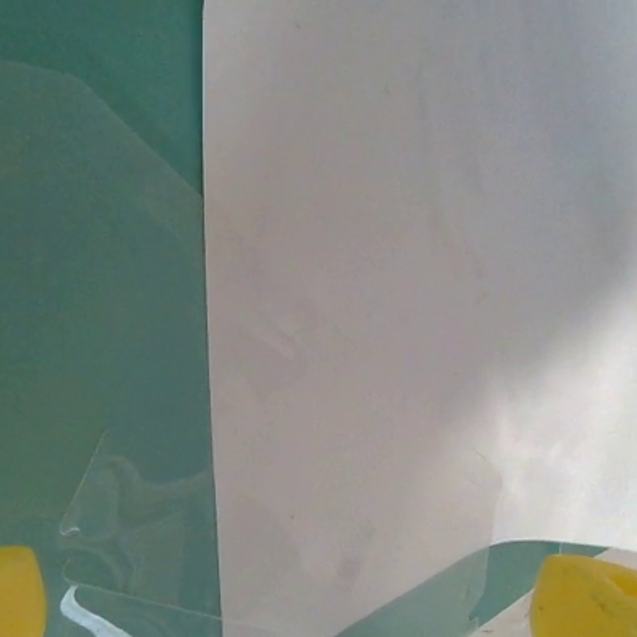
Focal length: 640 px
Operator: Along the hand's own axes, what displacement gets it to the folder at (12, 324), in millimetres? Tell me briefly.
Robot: 49 millimeters left, 28 millimeters up and 32 millimeters forward to get there.
